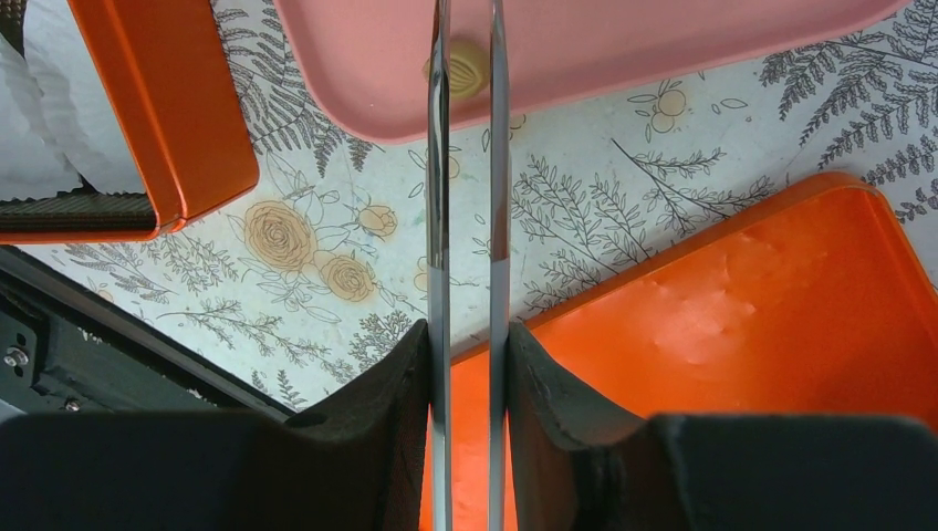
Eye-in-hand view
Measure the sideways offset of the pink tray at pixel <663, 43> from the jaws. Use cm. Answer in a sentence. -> My estimate is 6.9 centimeters to the right.
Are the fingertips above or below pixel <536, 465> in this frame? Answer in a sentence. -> In the frame, the fingertips are above pixel <536, 465>.
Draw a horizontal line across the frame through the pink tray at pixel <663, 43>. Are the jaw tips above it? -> No.
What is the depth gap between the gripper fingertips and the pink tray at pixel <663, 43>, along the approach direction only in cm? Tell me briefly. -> Roughly 9.1 centimeters ahead of the tips.
